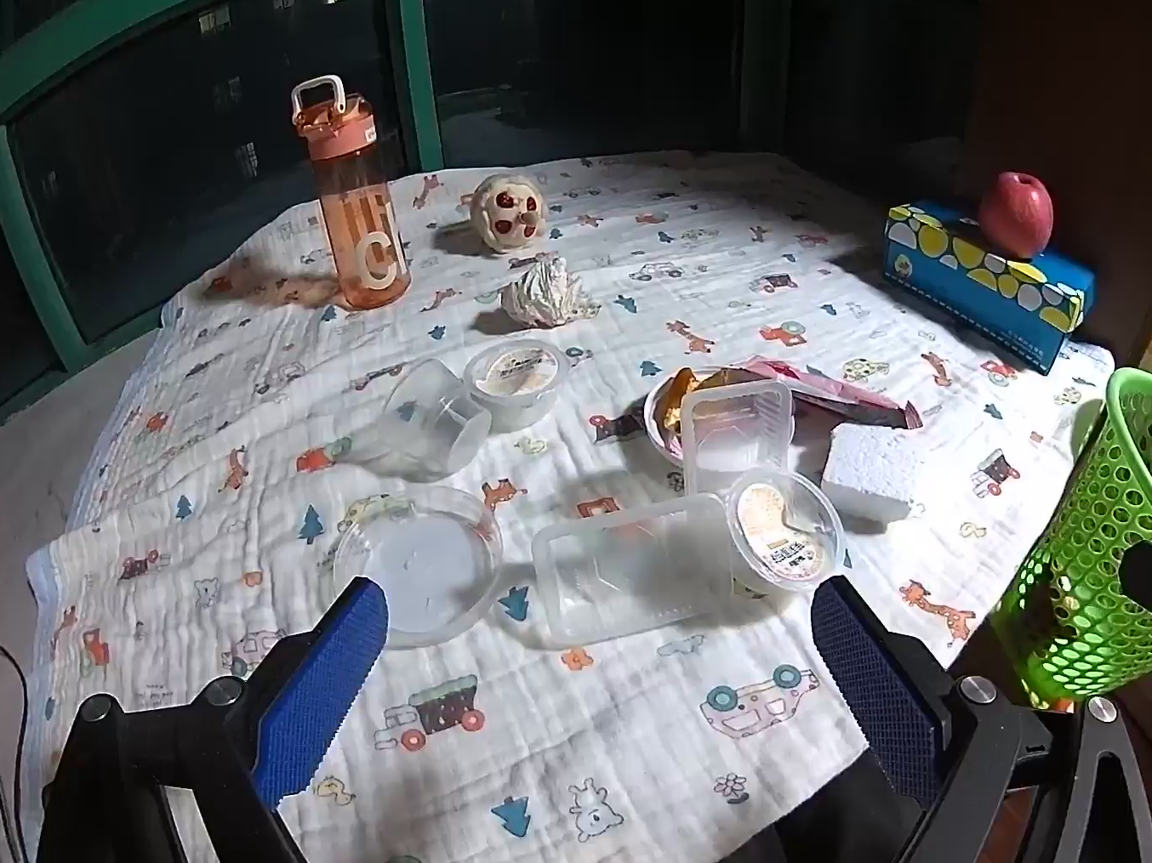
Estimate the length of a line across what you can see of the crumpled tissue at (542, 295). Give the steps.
Real size ≈ 5.7 cm
Edges: (522, 269), (564, 324)
Size in pixels = √((564 − 522)² + (324 − 269)²) = 69 px
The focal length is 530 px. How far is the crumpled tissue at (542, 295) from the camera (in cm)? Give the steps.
Distance from the camera = focal length × real size ÷ size in pixels = 530 × 5.7 ÷ 69 = 43.8 cm
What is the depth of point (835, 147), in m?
0.759
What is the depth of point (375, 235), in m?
0.440
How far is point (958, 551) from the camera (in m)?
0.249
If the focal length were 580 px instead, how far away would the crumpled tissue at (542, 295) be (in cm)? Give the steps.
Distance from the camera = focal length × real size ÷ size in pixels = 580 × 5.7 ÷ 69 = 47.9 cm
